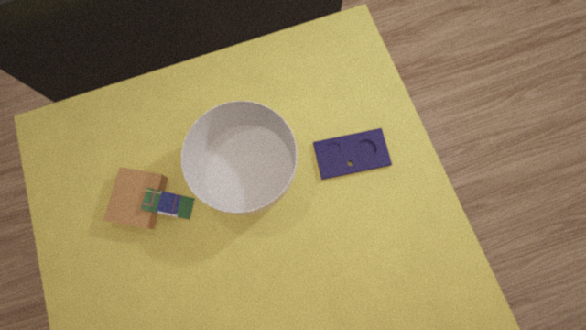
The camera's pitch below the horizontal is 76 deg.
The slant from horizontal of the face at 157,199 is 28 deg.
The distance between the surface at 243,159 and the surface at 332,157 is 210 millimetres.
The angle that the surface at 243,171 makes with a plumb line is 90 deg.
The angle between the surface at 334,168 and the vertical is 90 deg.
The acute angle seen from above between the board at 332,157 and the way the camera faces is 81 deg.
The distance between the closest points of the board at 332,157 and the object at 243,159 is 53 millimetres.
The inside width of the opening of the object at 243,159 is 232 millimetres.
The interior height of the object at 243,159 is 116 millimetres.
